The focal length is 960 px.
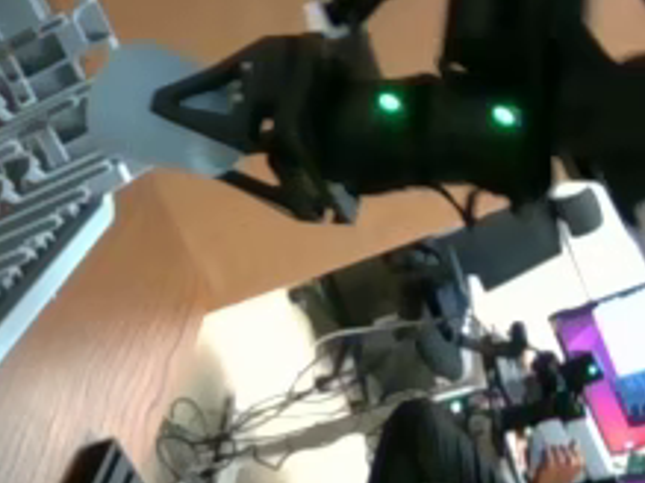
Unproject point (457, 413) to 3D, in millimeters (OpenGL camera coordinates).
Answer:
(294, -394, -2255)

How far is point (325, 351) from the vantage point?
134.87 inches

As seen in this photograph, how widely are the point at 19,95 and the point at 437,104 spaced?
0.359 metres

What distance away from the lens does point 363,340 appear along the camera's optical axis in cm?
339.0

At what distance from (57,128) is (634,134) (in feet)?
1.469

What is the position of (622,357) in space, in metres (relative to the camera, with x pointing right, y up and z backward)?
(0.742, -0.300, -2.603)

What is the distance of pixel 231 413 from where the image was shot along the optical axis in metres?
2.926

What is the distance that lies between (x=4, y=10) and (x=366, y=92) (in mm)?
349

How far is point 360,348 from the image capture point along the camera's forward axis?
339.3cm

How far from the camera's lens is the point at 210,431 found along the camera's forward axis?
2796mm

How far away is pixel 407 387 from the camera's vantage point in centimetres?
332.8

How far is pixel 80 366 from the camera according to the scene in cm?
73.3

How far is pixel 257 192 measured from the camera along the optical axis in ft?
1.873

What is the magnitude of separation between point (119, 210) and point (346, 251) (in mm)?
253

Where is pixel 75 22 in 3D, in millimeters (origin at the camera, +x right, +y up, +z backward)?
(-194, 172, -733)

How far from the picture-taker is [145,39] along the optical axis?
934 millimetres

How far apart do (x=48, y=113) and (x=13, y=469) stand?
0.892ft
